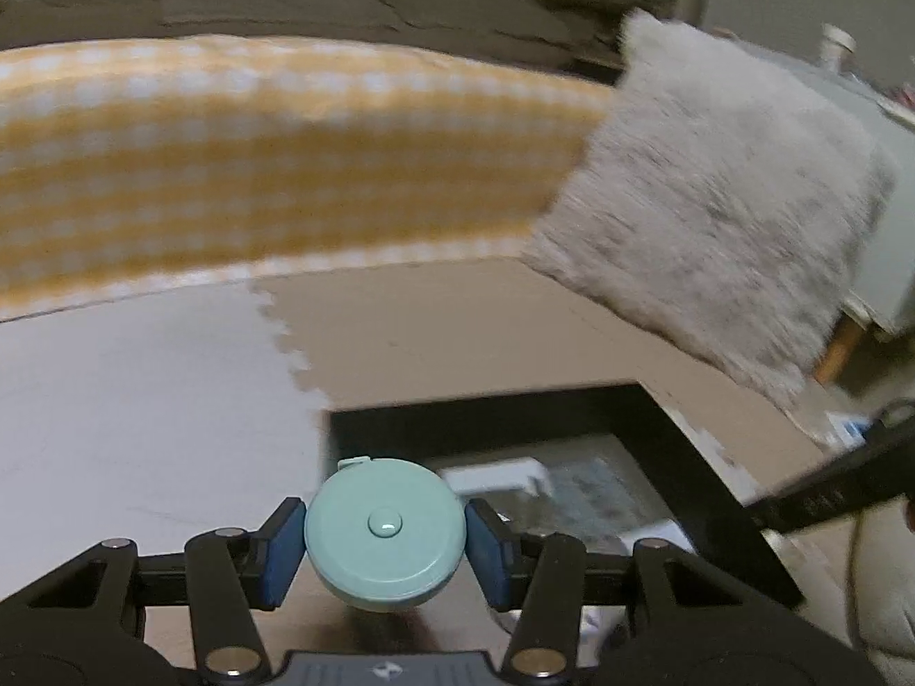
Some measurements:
Exceeds 3 centimeters in width: the round mint-green tape measure @ x=385, y=523? Return a boolean.
true
i need the depth for the round mint-green tape measure @ x=385, y=523
Use cm.
13.4 centimeters
